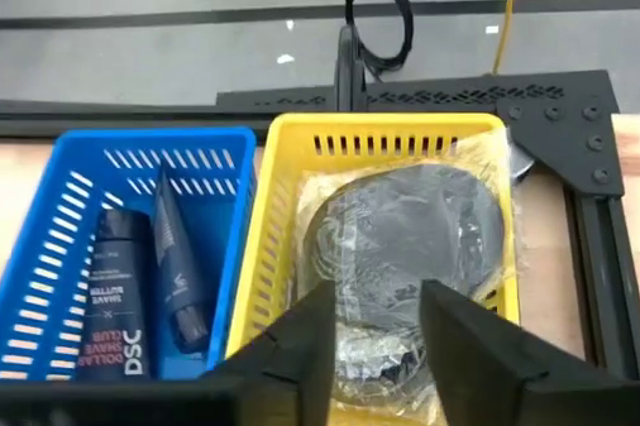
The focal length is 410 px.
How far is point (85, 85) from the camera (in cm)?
152.1
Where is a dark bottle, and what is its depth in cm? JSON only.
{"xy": [114, 317], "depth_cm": 21.9}
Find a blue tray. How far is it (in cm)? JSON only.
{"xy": [18, 261], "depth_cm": 19.5}
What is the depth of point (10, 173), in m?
0.295
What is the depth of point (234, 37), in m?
1.513
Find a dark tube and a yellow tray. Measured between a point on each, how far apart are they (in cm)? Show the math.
Dark tube: at (177, 281), depth ~ 20.9 cm
Yellow tray: at (372, 123), depth ~ 20.5 cm
Offset in the image plane ~ 12.8 cm
Depth offset = 20.9 - 20.5 = 0.4 cm
Total distance = sqrt(offset in the image plane**2 + depth offset**2) = sqrt(12.8**2 + 0.4**2) = 12.8 cm
